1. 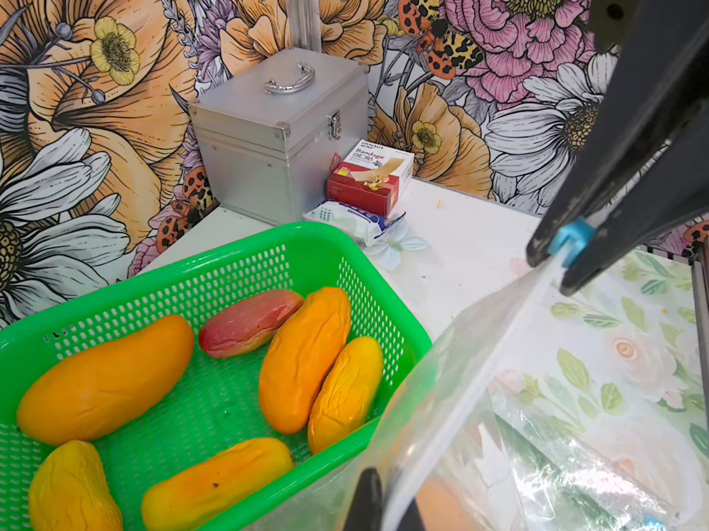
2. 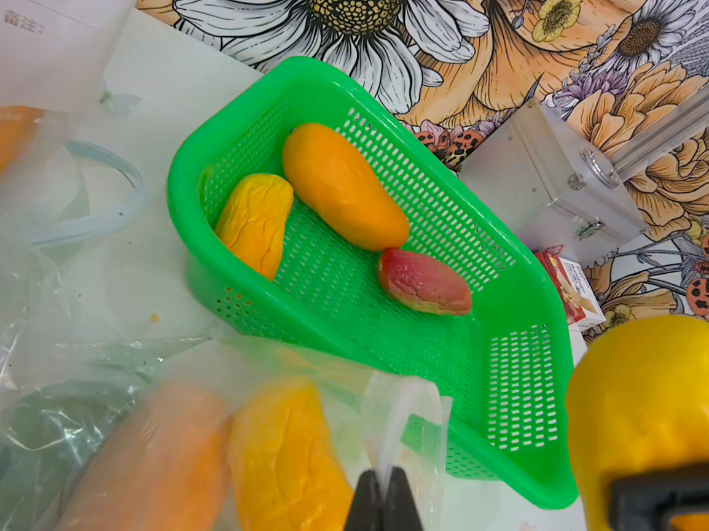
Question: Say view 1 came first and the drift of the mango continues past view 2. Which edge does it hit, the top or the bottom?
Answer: the top

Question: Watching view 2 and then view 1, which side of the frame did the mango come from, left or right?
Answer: right

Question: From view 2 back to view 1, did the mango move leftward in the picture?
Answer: yes

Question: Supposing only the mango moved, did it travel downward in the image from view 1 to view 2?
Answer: no

